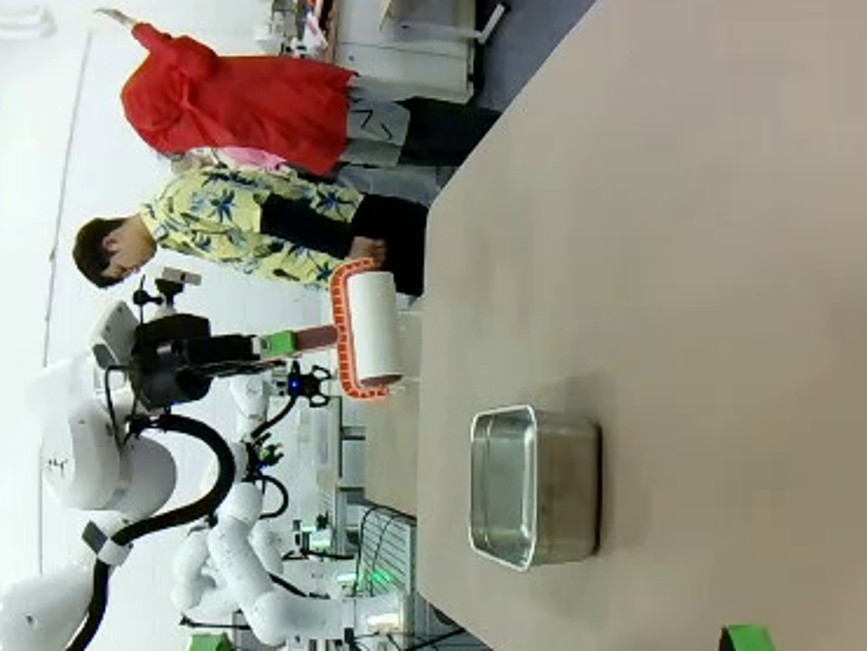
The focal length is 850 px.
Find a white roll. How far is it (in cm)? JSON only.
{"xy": [373, 291], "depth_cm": 78.2}
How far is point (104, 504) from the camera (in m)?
0.82
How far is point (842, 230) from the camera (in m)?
0.38
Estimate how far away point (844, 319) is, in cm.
37.6
